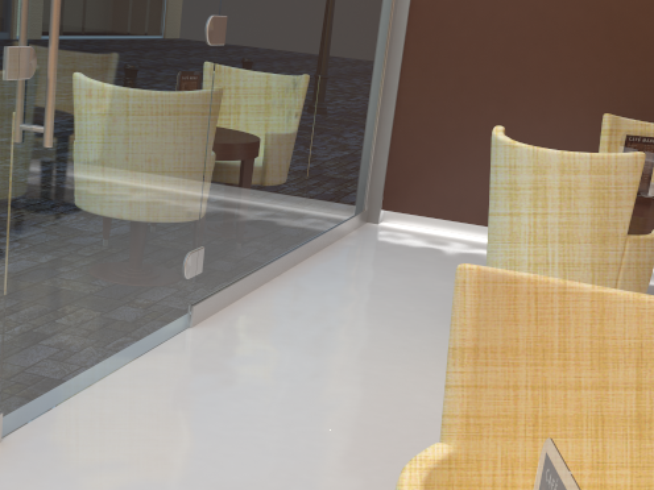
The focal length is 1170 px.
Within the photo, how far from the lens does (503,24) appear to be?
7903 mm

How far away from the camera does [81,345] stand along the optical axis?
4.14 m

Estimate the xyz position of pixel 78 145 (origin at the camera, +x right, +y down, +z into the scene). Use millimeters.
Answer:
(-829, -334, 3878)

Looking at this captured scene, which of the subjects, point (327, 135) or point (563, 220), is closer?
point (563, 220)

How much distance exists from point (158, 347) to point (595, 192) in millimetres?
1862

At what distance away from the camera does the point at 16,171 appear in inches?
138

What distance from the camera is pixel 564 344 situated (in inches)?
91.2

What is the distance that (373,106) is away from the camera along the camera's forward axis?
7930mm

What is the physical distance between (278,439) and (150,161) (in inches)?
48.0

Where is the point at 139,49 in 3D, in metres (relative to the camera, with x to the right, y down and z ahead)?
(-0.68, -0.70, 4.22)

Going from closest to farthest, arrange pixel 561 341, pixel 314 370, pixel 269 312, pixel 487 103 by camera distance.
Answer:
1. pixel 561 341
2. pixel 314 370
3. pixel 269 312
4. pixel 487 103

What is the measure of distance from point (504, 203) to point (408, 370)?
0.80m

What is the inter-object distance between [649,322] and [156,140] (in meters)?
2.60

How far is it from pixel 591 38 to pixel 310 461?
473 centimetres

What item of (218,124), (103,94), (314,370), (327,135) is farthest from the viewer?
(327,135)

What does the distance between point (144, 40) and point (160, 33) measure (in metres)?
0.14

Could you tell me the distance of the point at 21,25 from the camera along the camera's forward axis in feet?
11.2

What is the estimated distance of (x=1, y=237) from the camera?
11.4 ft

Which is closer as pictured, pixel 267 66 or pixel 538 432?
pixel 538 432

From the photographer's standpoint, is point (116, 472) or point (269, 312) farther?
point (269, 312)

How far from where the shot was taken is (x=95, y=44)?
3885mm

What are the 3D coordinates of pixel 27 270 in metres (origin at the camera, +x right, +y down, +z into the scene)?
(-0.96, 0.08, 3.67)

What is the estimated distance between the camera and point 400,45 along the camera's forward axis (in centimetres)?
807
